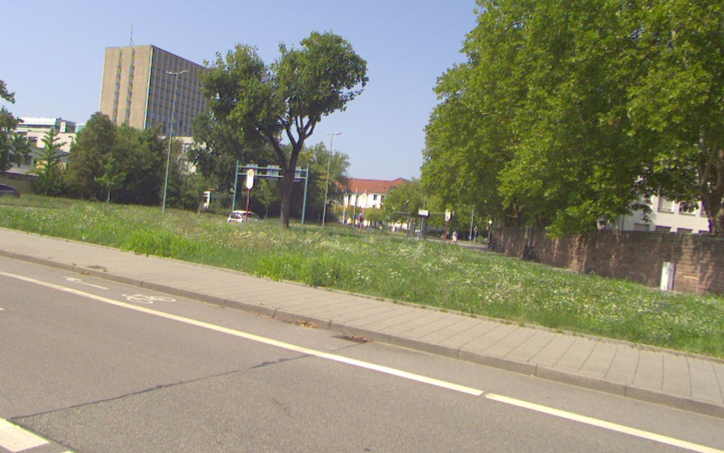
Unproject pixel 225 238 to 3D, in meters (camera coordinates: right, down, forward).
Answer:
(-4.40, 0.39, 19.13)

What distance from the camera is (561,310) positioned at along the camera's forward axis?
463 inches

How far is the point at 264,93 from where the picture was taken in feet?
102

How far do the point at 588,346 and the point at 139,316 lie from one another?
6746 millimetres

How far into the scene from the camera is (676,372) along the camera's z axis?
346 inches

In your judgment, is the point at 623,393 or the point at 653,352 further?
the point at 653,352

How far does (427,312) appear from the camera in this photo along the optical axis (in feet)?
37.6

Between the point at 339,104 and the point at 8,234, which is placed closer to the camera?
the point at 8,234

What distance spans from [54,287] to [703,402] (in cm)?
919

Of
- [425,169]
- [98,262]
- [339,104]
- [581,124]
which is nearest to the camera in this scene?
[98,262]

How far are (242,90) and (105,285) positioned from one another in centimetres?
2398

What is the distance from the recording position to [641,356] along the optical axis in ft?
31.5

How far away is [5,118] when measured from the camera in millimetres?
56151

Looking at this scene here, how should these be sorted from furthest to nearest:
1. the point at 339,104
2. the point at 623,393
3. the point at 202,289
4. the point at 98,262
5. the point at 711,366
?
1. the point at 339,104
2. the point at 98,262
3. the point at 202,289
4. the point at 711,366
5. the point at 623,393

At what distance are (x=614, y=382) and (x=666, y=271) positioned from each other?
21.7 meters

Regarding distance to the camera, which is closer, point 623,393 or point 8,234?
point 623,393

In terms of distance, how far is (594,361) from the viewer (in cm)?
889

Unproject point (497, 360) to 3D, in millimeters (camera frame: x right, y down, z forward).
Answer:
(1733, 1692, 8328)

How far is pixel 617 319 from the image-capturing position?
36.6 feet

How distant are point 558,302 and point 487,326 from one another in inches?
112

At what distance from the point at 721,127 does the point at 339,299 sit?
17591 millimetres

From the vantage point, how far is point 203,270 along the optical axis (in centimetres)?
1355

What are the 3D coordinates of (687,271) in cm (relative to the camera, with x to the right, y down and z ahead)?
(1294, 175, 2651)
